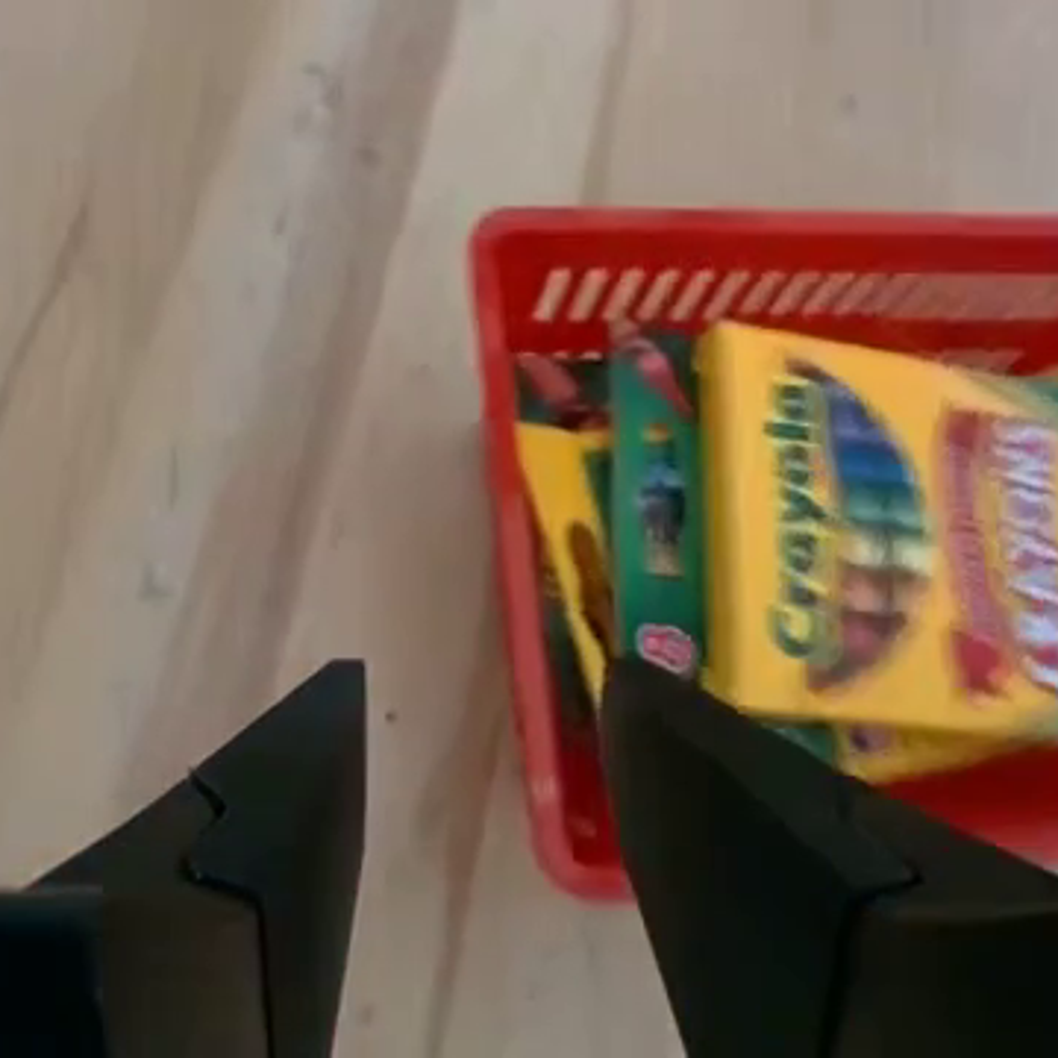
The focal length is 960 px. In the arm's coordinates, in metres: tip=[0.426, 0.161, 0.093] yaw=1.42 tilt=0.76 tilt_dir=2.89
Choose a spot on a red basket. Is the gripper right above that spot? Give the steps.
Red basket: at (1021, 295)
Spot straight below the gripper: (402, 794)
Error right in the picture ≈ 0.128 m
Error up in the picture ≈ 0.098 m
Picture right, in the arm's axes = (cos(yaw), sin(yaw)) = (cos(1.42), sin(1.42)) = (0.150, 0.989)
Picture up, in the arm's axes = (-sin(yaw), cos(yaw)) = (-0.989, 0.150)
Move = error right * picture right + error up * picture up = 0.128 * (0.150, 0.989) + 0.098 * (-0.989, 0.150) = (-0.078, 0.141) m
Goal = tip + move = (0.426, 0.161) + (-0.078, 0.141) = (0.348, 0.302) m
Distance to move = sqrt((-0.078)^2 + 0.141^2) = 0.161 m
Lined up (within 0.02 m)? 0.161 >= 0.02, so no
